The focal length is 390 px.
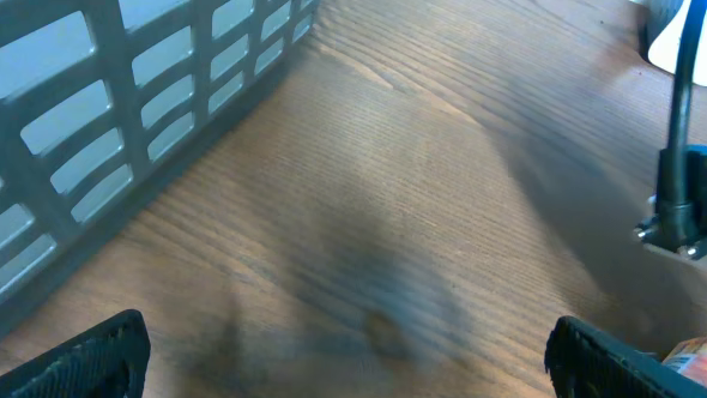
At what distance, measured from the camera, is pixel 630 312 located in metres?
0.235

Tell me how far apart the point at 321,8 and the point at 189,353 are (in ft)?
0.913

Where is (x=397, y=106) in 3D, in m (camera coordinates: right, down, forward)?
(0.032, -0.067, 0.284)

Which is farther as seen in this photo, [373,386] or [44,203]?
[373,386]

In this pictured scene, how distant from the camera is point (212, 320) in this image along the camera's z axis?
0.179 meters

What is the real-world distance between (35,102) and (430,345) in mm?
183

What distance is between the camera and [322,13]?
1.060ft

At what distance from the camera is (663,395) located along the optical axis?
0.061m

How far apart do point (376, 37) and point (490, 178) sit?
0.150m

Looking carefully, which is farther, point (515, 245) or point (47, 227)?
point (515, 245)

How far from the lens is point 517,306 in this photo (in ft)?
0.719

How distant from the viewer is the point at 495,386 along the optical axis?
19.2 centimetres

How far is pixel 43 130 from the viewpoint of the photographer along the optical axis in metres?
0.113

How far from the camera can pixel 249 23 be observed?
0.174m

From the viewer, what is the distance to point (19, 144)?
0.100m

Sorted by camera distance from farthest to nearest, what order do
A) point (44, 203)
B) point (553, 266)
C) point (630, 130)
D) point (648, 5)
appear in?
point (648, 5) > point (630, 130) > point (553, 266) > point (44, 203)

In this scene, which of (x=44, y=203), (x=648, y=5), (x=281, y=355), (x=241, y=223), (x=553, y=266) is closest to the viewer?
(x=44, y=203)

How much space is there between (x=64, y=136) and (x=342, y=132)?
164 millimetres

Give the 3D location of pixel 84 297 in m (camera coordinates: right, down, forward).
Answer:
(-0.119, 0.044, 0.171)

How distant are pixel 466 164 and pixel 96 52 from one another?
0.724 feet

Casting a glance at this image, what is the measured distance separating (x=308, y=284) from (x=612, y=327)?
0.596ft

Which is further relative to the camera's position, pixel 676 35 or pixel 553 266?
pixel 676 35

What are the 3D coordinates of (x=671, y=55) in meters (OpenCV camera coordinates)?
(0.330, -0.148, 0.397)
